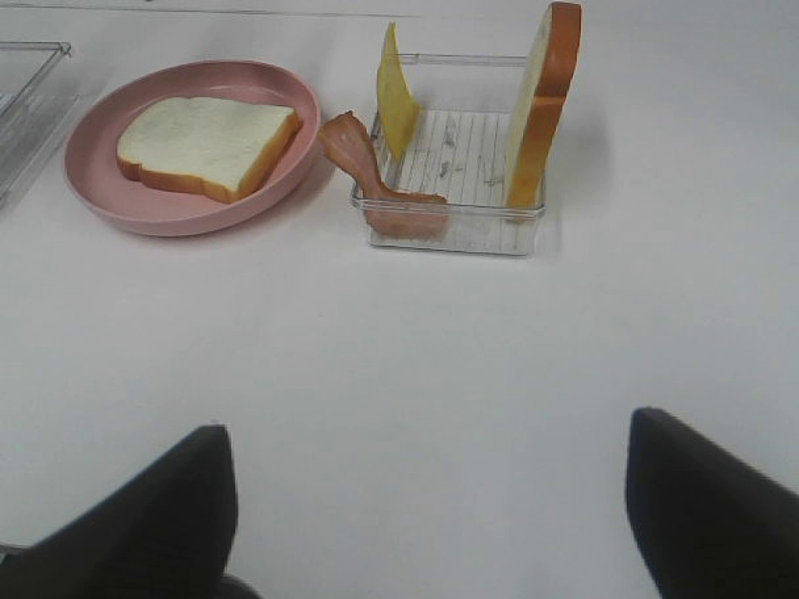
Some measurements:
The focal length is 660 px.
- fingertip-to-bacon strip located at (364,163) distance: 35cm
